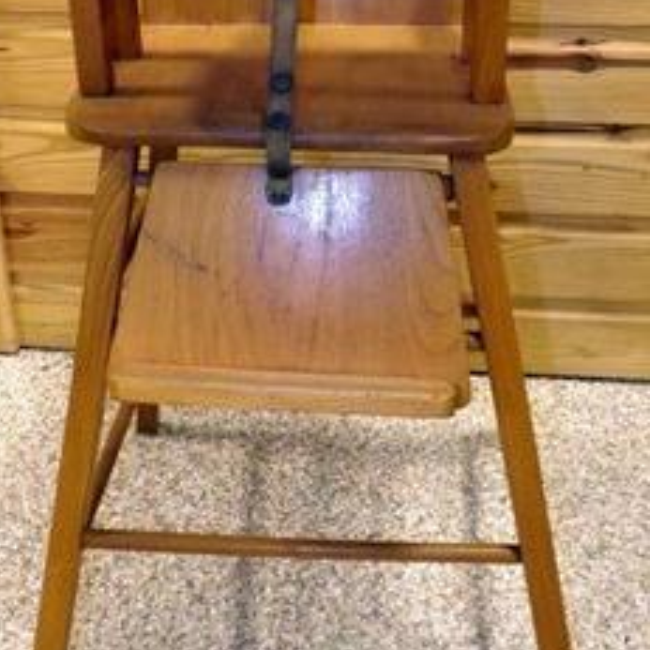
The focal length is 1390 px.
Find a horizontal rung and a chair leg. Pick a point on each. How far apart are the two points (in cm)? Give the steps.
Horizontal rung: at (299, 544), depth ≈ 115.4 cm
Chair leg: at (521, 476), depth ≈ 109.8 cm
Difference in the image plane ≈ 18.8 cm
Depth difference = 115.4 − 109.8 = 5.6 cm
Straight-line distance = √(difference in the image plane² + depth difference²) = √(18.8² + 5.6²) = 19.6 cm
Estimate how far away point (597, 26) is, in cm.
149.6
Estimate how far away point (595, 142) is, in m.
1.553
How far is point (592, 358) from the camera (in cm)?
167.4
